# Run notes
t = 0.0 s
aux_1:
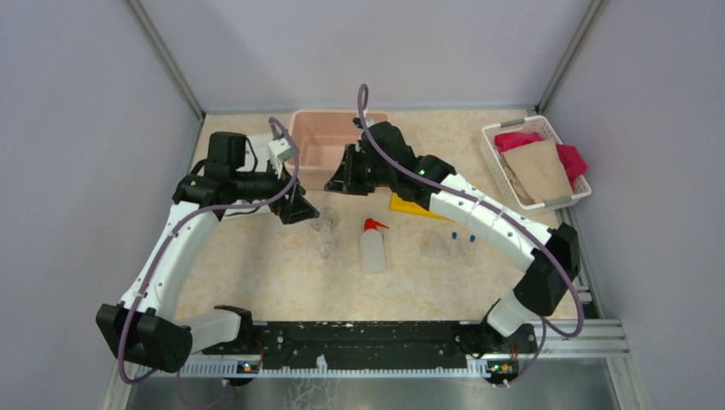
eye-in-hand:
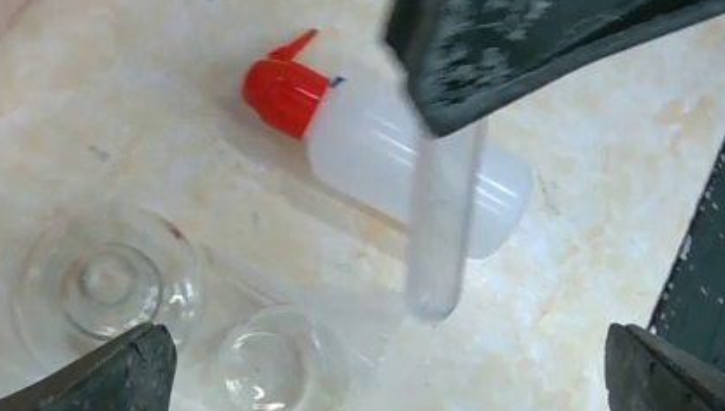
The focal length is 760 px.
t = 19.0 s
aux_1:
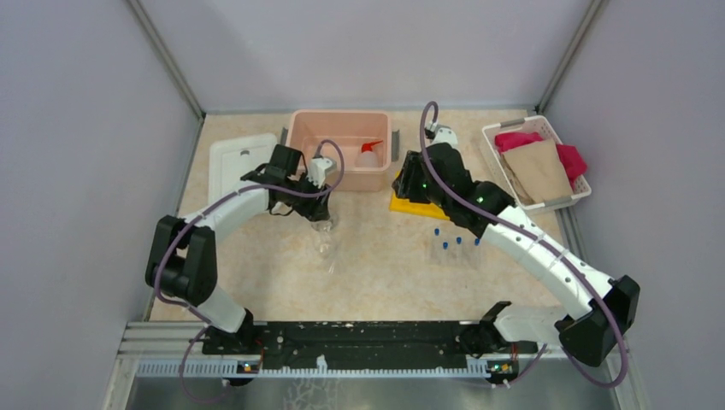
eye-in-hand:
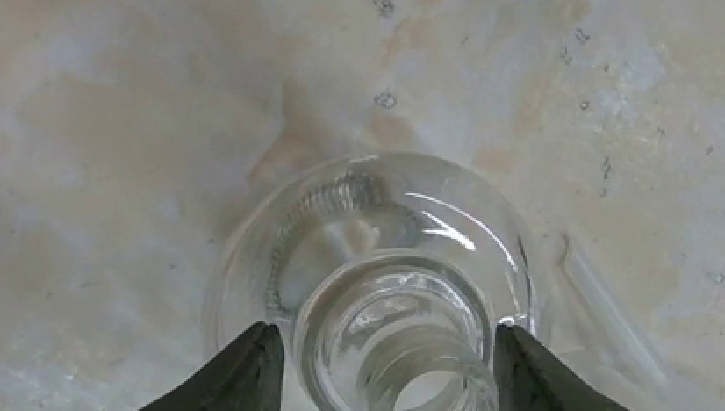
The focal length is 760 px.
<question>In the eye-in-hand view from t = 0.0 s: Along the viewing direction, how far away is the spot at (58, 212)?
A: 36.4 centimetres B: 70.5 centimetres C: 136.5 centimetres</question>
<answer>A</answer>
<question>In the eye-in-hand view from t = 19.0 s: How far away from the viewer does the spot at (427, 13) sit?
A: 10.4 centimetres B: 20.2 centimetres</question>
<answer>B</answer>
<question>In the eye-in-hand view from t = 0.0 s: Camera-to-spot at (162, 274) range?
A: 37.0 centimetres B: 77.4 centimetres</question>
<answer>A</answer>
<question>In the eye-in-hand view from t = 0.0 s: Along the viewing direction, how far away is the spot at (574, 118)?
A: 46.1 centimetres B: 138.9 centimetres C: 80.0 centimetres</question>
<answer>A</answer>
